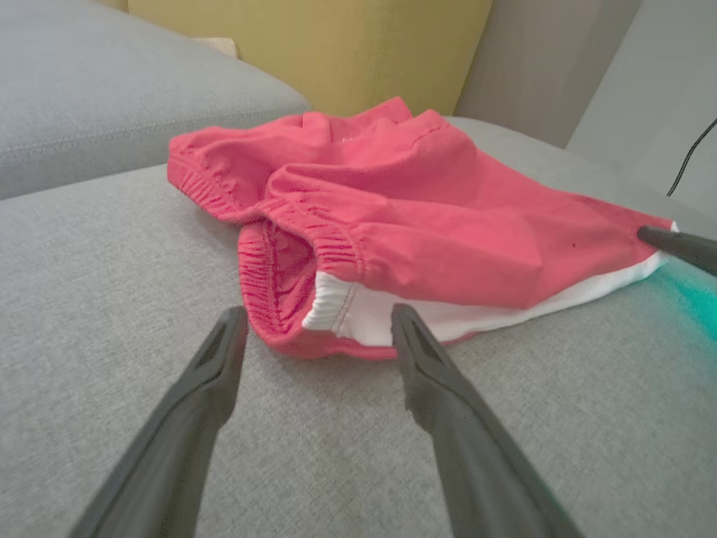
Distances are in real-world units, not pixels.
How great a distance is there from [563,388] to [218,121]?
0.520 meters

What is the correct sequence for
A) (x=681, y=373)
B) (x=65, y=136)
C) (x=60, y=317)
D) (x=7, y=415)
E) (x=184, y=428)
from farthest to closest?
(x=65, y=136), (x=681, y=373), (x=60, y=317), (x=7, y=415), (x=184, y=428)

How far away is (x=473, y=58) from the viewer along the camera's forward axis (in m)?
0.803

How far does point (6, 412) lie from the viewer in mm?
111

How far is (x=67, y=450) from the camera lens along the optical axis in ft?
0.353

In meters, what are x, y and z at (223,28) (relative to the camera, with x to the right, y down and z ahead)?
(-0.311, -0.559, 0.828)

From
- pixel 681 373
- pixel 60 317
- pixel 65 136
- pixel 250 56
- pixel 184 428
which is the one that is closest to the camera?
pixel 184 428

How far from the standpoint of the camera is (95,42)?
578 millimetres

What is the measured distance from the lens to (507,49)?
757 mm

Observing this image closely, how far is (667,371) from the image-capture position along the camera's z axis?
0.213 m

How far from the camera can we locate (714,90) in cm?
76.9

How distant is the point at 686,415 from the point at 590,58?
30.67 inches

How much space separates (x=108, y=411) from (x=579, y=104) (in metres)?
1.016

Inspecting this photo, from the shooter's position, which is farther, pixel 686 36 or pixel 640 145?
pixel 640 145

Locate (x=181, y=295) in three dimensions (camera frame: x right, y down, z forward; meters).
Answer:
(-0.086, 0.013, 0.170)

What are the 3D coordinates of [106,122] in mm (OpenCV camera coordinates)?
(-307, -181, 417)

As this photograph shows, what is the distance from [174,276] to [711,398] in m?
0.298

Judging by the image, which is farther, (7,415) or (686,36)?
(686,36)

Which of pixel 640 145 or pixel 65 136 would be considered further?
pixel 640 145

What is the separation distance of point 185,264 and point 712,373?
0.311 metres

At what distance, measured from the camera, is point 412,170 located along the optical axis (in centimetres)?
23.1

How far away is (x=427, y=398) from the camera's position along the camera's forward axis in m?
0.082

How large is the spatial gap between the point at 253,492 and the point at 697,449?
20.7 centimetres
